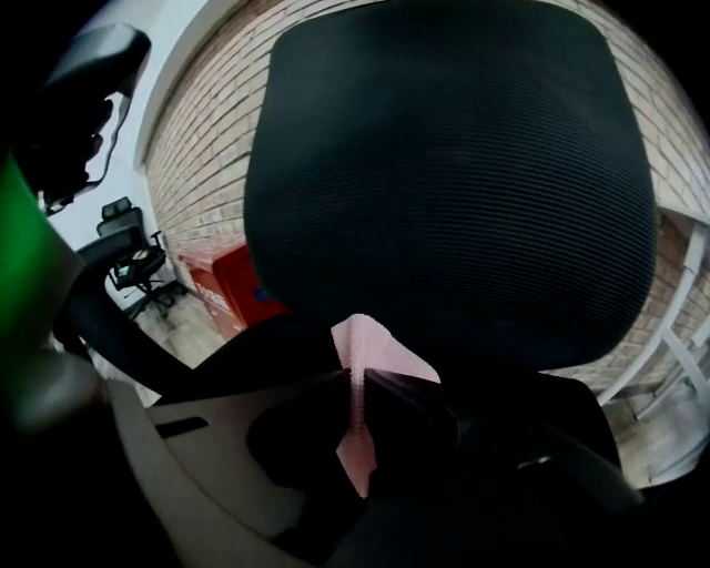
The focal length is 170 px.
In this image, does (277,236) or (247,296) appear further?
(247,296)

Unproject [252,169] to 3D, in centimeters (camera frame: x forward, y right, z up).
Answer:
(15.4, -12.1, 13.5)

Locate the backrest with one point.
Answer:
(456,178)

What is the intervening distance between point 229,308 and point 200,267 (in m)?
0.12

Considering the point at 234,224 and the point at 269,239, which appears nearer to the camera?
the point at 269,239

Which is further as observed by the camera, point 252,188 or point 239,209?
point 239,209

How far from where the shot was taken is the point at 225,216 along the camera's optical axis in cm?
51.7

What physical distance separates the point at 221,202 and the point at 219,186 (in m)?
0.06

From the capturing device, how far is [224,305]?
1.209 feet

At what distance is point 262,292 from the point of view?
1.308 feet

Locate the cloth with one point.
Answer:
[374, 356]

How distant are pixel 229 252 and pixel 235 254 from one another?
1.5cm

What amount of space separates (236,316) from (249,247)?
0.26m

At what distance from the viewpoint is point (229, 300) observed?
33.6cm

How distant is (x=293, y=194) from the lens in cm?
14.8

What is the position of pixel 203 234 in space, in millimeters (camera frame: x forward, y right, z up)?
(657, -776, 254)

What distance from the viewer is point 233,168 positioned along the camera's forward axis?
0.40 metres

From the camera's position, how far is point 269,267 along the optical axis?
8.13 inches

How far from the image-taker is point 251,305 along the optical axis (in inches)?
14.86
